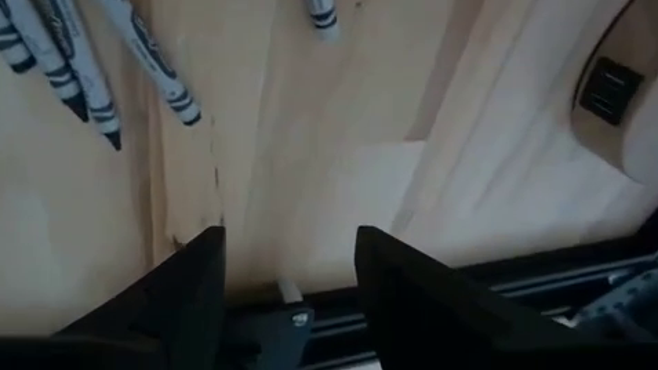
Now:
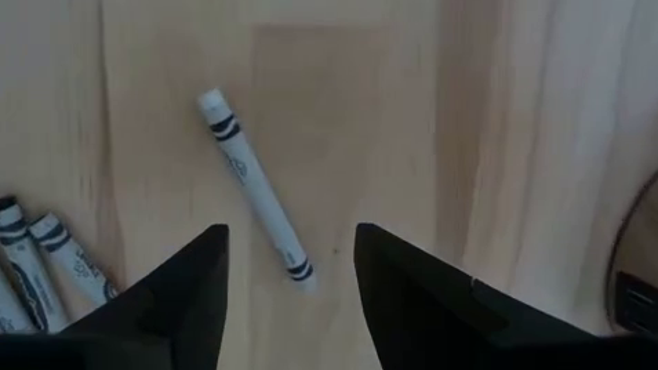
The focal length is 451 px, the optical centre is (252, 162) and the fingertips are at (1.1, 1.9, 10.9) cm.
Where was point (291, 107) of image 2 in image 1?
out of view
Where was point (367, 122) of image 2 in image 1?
out of view
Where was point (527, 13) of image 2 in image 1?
out of view
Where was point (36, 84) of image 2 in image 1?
out of view
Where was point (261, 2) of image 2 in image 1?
out of view
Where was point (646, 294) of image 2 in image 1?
[619, 76]
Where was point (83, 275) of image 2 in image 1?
out of view
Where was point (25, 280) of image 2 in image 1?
out of view
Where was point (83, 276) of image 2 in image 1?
out of view
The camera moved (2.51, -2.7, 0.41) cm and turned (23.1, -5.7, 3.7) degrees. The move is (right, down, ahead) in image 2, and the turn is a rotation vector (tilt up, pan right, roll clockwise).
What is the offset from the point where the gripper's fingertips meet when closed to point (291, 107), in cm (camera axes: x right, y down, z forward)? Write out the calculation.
Match in image 1: out of view, so can't triangulate
Estimated depth: about 15.6 cm
Right of the camera = (x - centre x) * depth / focal length = (291 - 252) * 15.6 / 451 = 1.3 cm
Down from the camera = (y - centre y) * depth / focal length = (107 - 162) * 15.6 / 451 = -1.9 cm
Offset = (right, down, depth) - fingertips = (1.3, -1.9, 15.6) - (1.1, 1.9, 10.9) = (0.2, -3.8, 4.7) cm
Would the fingertips close on that exact spot? no
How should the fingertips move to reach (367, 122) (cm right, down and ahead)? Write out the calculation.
Match in image 1: out of view, so can't triangulate
Estimated depth: about 16.3 cm
Right of the camera = (x - centre x) * depth / focal length = (367 - 252) * 16.3 / 451 = 4.2 cm
Down from the camera = (y - centre y) * depth / focal length = (122 - 162) * 16.3 / 451 = -1.4 cm
Offset = (right, down, depth) - fingertips = (4.2, -1.4, 16.3) - (1.1, 1.9, 10.9) = (3.1, -3.3, 5.4) cm
Would the fingertips close on that exact spot? no
